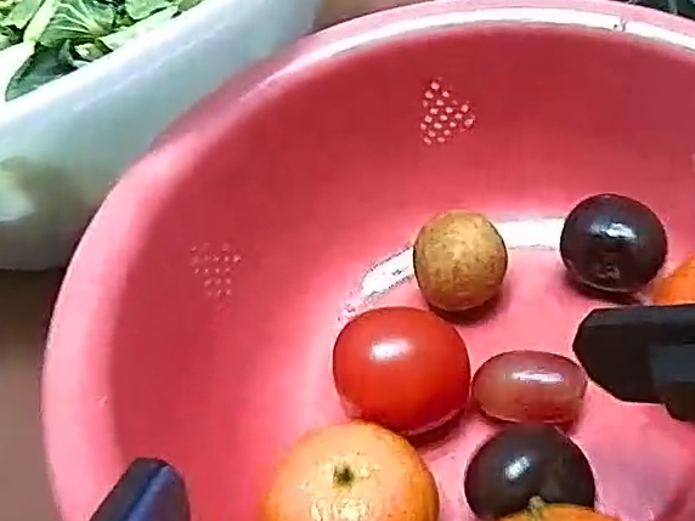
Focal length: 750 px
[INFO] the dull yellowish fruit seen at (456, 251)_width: 2.4 cm.
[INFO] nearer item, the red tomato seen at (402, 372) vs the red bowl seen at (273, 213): The red tomato.
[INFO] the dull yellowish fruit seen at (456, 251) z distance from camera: 19.1 cm.
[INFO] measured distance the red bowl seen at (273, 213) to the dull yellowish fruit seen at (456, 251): 4.9 cm.
